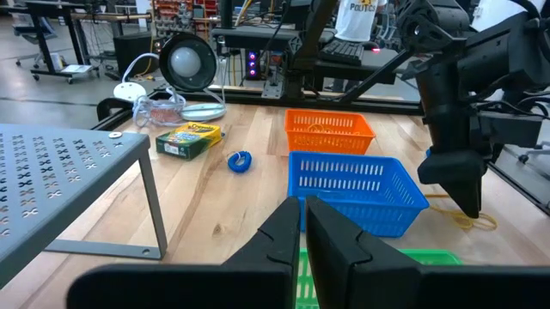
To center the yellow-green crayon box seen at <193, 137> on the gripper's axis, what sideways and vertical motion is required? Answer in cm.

Left: 16 cm; down: 8 cm

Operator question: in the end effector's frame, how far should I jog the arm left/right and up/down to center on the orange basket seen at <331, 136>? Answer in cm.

Right: 8 cm; down: 7 cm

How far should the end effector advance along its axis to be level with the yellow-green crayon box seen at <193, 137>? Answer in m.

0.37 m

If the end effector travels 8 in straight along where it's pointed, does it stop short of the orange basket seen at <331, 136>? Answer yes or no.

Yes

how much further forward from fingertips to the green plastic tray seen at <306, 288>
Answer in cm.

10 cm

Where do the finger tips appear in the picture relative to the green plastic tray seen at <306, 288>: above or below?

Above

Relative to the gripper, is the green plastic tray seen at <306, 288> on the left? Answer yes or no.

No

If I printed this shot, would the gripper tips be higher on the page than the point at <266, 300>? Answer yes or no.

Yes

